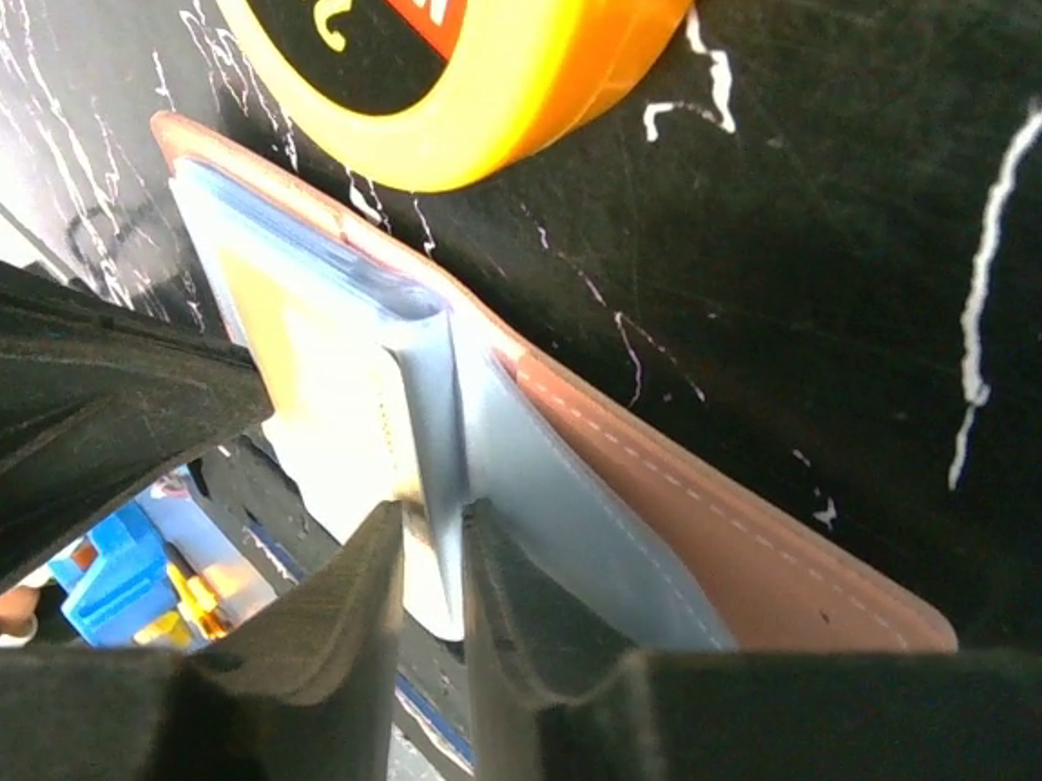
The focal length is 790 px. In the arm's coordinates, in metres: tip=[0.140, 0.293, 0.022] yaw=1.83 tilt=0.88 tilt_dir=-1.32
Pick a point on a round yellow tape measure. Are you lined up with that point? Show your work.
Round yellow tape measure: pixel (435, 69)
Where the gripper would land if lowered vertically: (429, 514)
Offset right in the image ≈ 0.016 m
Offset up in the image ≈ 0.095 m
Image right, in the arm's axes = (cos(yaw), sin(yaw)) = (cos(1.83), sin(1.83)) = (-0.256, 0.967)
Image up, in the arm's axes = (-sin(yaw), cos(yaw)) = (-0.967, -0.256)
Move = offset right · image right + offset up · image up = 0.016 · (-0.256, 0.967) + 0.095 · (-0.967, -0.256) = (-0.096, -0.009) m
Goal = tip + move = (0.140, 0.293) + (-0.096, -0.009) = (0.044, 0.284) m
Distance to move = √((-0.096)² + (-0.009)²) = 0.096 m
Lined up (within 0.02 m)? 0.096 ≥ 0.02, so no
